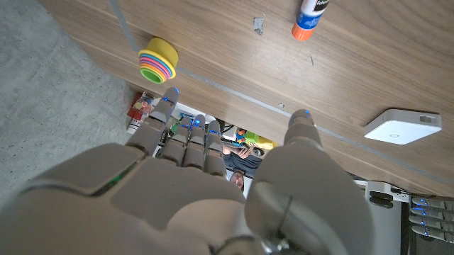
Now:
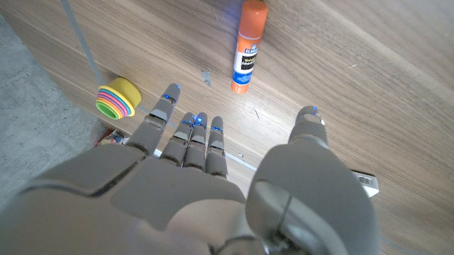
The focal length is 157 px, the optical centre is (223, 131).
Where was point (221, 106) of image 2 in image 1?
[270, 56]
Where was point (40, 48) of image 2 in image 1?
[66, 16]
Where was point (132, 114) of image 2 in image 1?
[173, 76]
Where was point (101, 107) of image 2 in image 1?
[145, 73]
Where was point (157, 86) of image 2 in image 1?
[196, 43]
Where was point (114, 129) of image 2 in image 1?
[143, 91]
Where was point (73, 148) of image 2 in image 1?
[113, 113]
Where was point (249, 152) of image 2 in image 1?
[291, 102]
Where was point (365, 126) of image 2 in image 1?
[453, 60]
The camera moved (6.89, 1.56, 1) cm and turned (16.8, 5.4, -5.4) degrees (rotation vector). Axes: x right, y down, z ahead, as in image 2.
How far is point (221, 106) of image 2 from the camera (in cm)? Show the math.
Match in image 1: (270, 56)
Lens distortion: small, but non-square pixels can throw off triangulation
Estimated depth: about 31.2 cm
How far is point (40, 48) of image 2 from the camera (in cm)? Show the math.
Match in image 1: (66, 16)
Lens distortion: small, but non-square pixels can throw off triangulation
Estimated depth: about 40.3 cm
